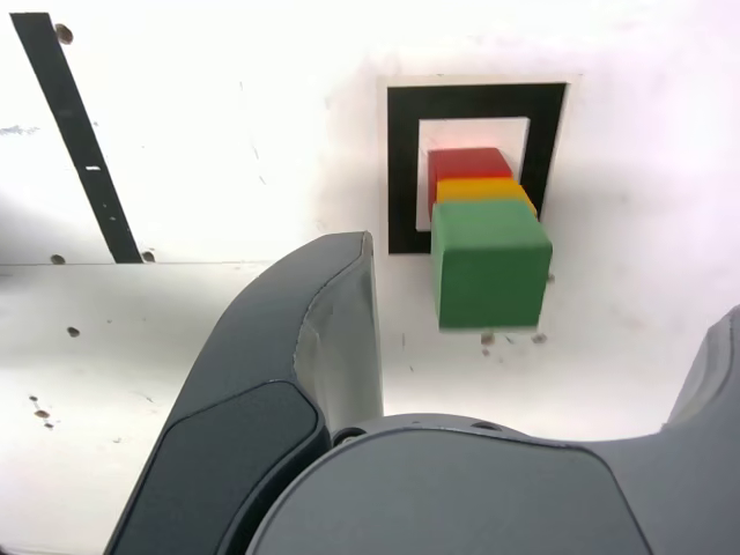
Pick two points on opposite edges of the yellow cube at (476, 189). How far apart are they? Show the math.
True size ≈ 4.4 cm
Endpoints: (437, 184), (528, 197)
Size in the image = √((528 - 437)² + (197 - 184)²) = 92 px
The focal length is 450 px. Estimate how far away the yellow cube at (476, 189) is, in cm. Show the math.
Distance = focal length × true size / size in the image = 450 × 4.4 / 92 = 21.5 cm
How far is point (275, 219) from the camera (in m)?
0.29
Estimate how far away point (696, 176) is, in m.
0.27
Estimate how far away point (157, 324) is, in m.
0.34
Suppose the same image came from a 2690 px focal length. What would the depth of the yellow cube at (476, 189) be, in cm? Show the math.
Distance = focal length × true size / size in the image = 2690 × 4.4 / 92 = 128.7 cm
